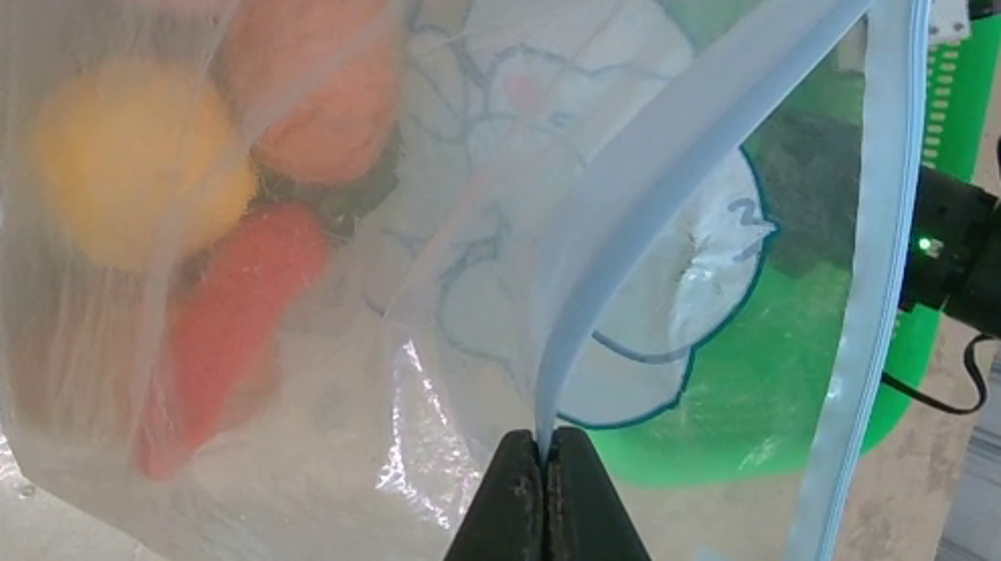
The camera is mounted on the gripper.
- Would you need to add to the orange toy carrot's x-coordinate to reach the centre's x?
(A) no (B) yes
- (B) yes
- After turning this image 90 degrees to the left, is the orange toy carrot in the top or bottom half?
(A) bottom (B) top
- (A) bottom
- Poking the yellow toy fruit @ (x=134, y=158) so it moves away from the image's vertical centre line: left or right side?
(A) right (B) left
- (A) right
